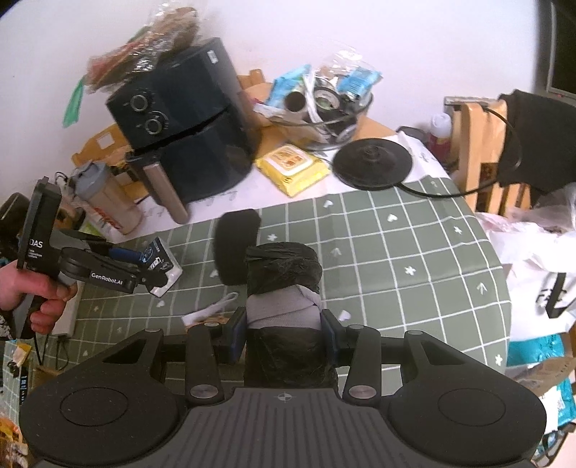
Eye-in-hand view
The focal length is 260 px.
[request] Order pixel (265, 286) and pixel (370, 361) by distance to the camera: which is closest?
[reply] pixel (370, 361)
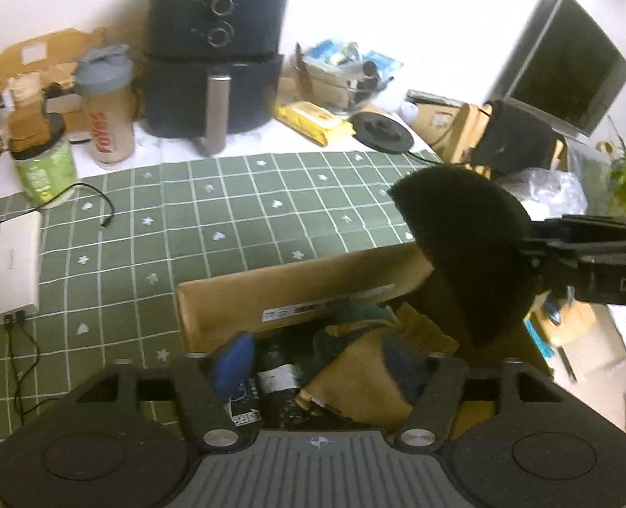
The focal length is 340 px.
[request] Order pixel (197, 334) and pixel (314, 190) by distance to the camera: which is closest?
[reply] pixel (197, 334)
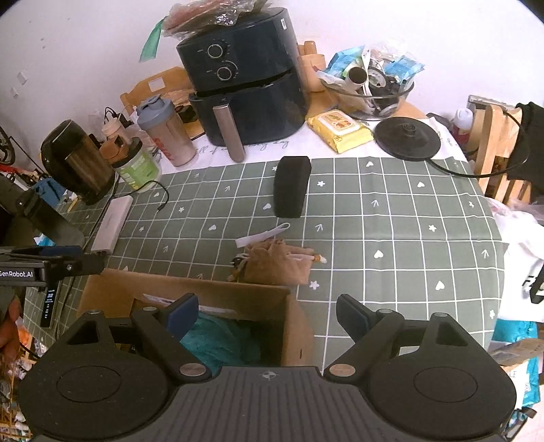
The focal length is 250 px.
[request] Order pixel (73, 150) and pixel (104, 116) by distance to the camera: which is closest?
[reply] pixel (73, 150)
